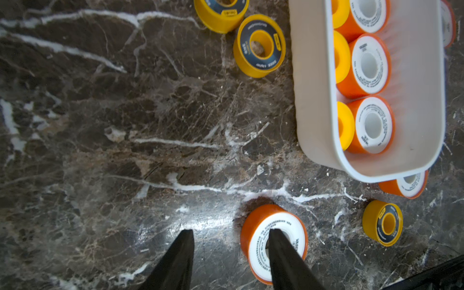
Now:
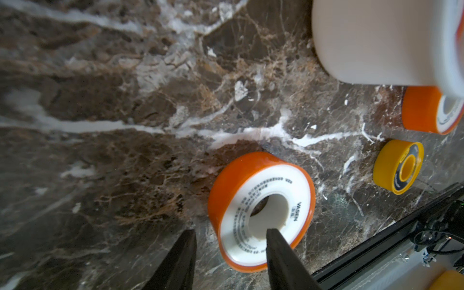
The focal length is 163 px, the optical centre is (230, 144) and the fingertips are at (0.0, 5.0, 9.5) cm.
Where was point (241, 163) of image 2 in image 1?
[260, 210]
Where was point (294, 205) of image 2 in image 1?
[294, 240]
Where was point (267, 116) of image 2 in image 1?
[275, 183]
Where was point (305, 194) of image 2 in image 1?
[301, 233]
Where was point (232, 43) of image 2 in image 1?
[256, 147]
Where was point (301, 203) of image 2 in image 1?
[299, 239]
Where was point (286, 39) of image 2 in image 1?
[283, 143]
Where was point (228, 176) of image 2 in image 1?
[252, 217]
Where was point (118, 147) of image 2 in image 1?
[200, 197]
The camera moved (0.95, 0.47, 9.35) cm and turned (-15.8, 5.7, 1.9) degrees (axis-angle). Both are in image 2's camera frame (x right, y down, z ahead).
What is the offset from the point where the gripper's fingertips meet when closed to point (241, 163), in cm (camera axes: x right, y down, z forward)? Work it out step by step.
In image 1: (260, 210)
Lens distortion: small
With the camera's turn undone = (260, 210) rotated by (15.8, -5.7, -1.9) degrees = (243, 161)
Disparity in x = 243 − 241 = 2 px, too small to triangulate
Estimated depth ≈ 10.2 cm
Right of the camera = (x − centre x) × depth / focal length = (241 − 230) × 10.2 / 163 = 0.7 cm
Down from the camera = (y − centre y) × depth / focal length = (163 − 144) × 10.2 / 163 = 1.2 cm
From the fingertips = (right, down, depth) − fingertips = (0.7, 1.2, 10.2) − (0.0, 5.0, 9.5) = (0.7, -3.8, 0.7) cm
Between the fingers? no
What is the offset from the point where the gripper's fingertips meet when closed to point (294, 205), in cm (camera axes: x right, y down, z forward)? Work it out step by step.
In image 1: (294, 240)
Lens distortion: small
With the camera's turn undone = (294, 240) rotated by (15.8, -5.7, -1.9) degrees = (272, 183)
Disparity in x = 272 − 294 = -22 px
Pixels from centre = 272 − 230 = 42 px
Depth = (focal length × move right − pixels from centre × move ahead) / disparity = (163 × 0.95 − 42 × 9.35) / (-22) = (154.85 − 392.7) / (-22) = -237.85 / (-22) = 10.8 cm
Right of the camera ≈ 4.3 cm
Down from the camera ≈ 3.8 cm
From the fingertips = (right, down, depth) − fingertips = (4.3, 3.8, 10.8) − (0.0, 5.0, 9.5) = (4.3, -1.2, 1.3) cm
Between the fingers? no
